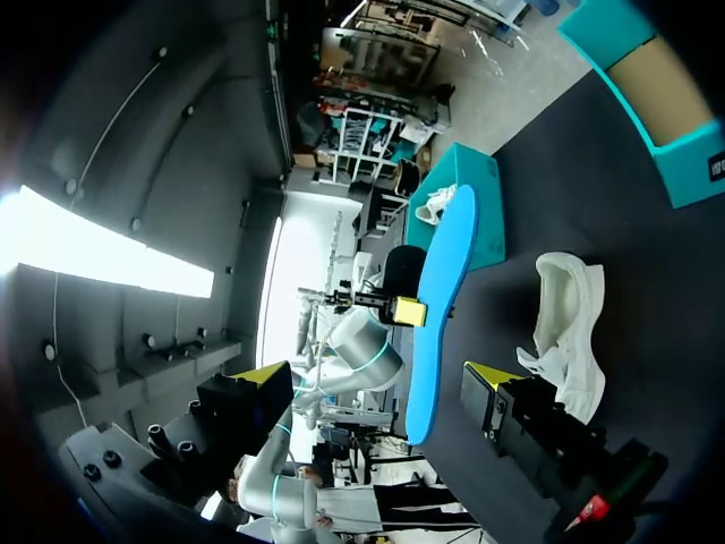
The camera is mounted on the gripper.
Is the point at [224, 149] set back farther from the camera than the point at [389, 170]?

No

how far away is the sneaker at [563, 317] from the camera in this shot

It's 0.29 m away.

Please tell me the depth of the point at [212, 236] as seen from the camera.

3.39 m.

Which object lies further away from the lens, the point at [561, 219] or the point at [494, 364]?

That would be the point at [494, 364].

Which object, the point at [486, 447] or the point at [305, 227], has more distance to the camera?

The point at [305, 227] is more distant.

